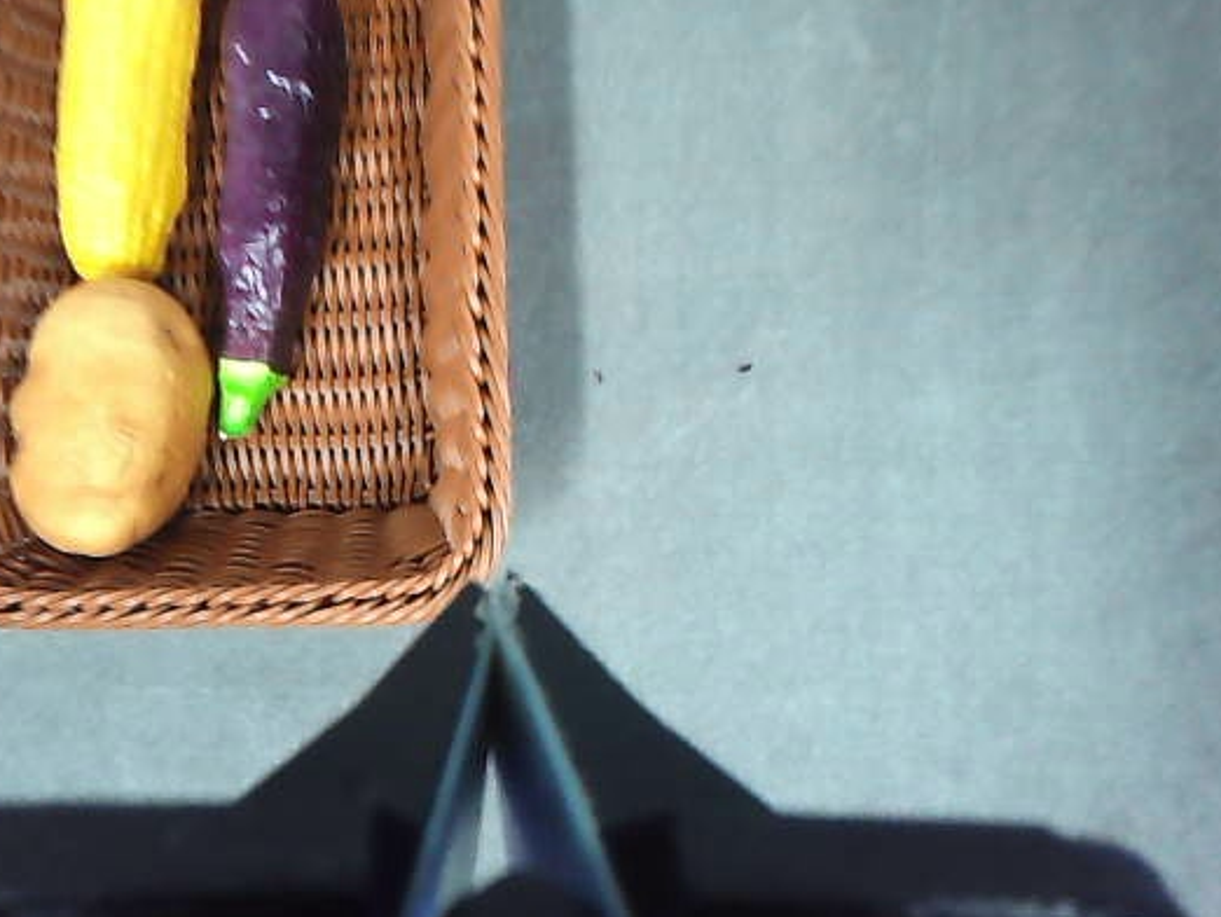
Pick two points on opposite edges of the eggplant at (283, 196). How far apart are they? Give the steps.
Physical span ≈ 3.7 cm
Opposite edges: (221, 195), (331, 198)
Span in pixels = √((331 - 221)² + (198 - 195)²) = 110 px
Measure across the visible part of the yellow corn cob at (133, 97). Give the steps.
Physical span ≈ 4.2 cm
Opposite edges: (58, 93), (187, 101)
Span in pixels = √((187 - 58)² + (101 - 93)²) = 129 px
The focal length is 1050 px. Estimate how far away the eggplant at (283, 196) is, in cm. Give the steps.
Distance = focal length × physical span / span in pixels = 1050 × 3.7 / 110 = 35.3 cm
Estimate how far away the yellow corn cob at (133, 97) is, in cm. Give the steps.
Distance = focal length × physical span / span in pixels = 1050 × 4.2 / 129 = 34.2 cm
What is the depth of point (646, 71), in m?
0.395
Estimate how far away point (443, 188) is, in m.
0.360
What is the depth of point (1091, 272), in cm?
37.6
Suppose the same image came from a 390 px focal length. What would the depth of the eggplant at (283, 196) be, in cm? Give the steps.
Distance = focal length × physical span / span in pixels = 390 × 3.7 / 110 = 13.1 cm
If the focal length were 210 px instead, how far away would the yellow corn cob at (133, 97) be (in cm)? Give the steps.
Distance = focal length × physical span / span in pixels = 210 × 4.2 / 129 = 6.8 cm
